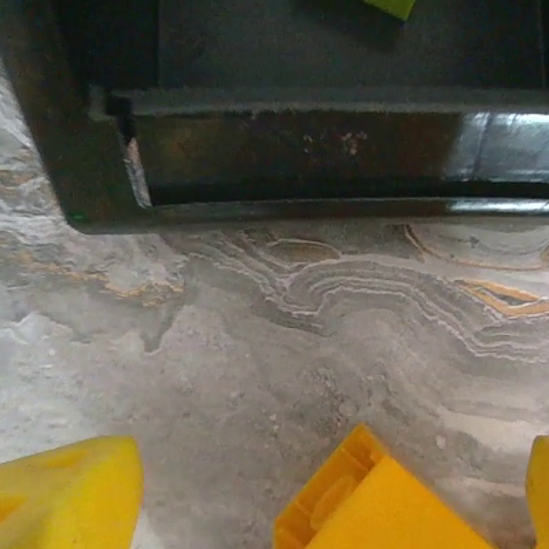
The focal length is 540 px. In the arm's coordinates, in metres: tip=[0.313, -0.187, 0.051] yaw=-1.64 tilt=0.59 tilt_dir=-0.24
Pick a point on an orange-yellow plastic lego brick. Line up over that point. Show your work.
Orange-yellow plastic lego brick: pixel (395, 533)
Where the gripper would land: (317, 431)
Offset right in the picture ~ 0.012 m
Offset up in the picture ~ -0.013 m
Picture right, in the arm's axes = (cos(yaw), sin(yaw)) = (cos(-1.64), sin(-1.64)) = (-0.069, -0.998)
Picture up, in the arm's axes = (-sin(yaw), cos(yaw)) = (0.998, -0.069)
Move = offset right * picture right + offset up * picture up = 0.012 * (-0.069, -0.998) + (-0.013) * (0.998, -0.069) = (-0.014, -0.011) m
New position = tip + move = (0.313, -0.187) + (-0.014, -0.011) = (0.299, -0.198) m
Length of the move = sqrt((-0.014)**2 + (-0.011)**2) = 0.018 m
Lined up already (within 0.02 m)? 0.018 < 0.02, so yes
